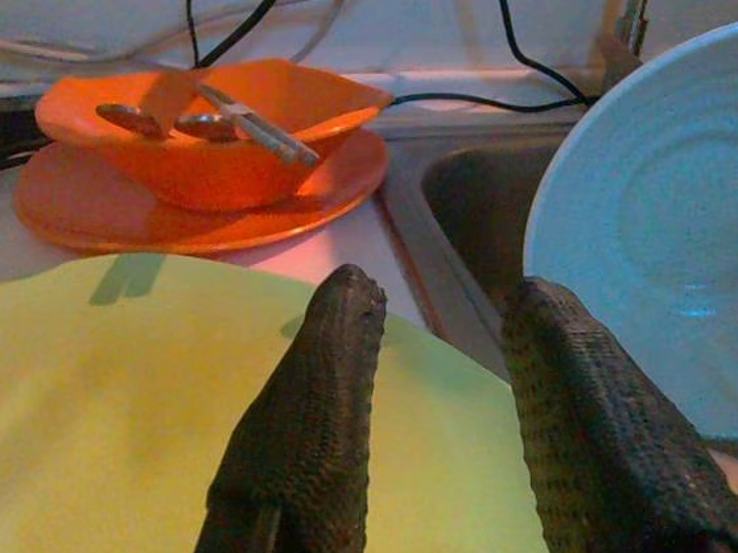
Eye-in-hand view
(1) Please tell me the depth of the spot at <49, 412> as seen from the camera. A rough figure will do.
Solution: It's 173mm away.
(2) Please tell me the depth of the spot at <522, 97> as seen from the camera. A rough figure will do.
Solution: It's 501mm away.
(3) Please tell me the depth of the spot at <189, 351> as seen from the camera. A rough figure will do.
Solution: It's 196mm away.
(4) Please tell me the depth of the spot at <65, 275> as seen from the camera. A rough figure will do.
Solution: It's 223mm away.
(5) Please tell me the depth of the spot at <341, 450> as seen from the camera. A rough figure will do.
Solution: It's 61mm away.
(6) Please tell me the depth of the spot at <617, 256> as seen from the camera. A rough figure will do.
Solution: It's 239mm away.
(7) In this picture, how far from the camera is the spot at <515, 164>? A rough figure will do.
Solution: That's 444mm.
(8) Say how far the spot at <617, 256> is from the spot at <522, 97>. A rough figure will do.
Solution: About 311mm.
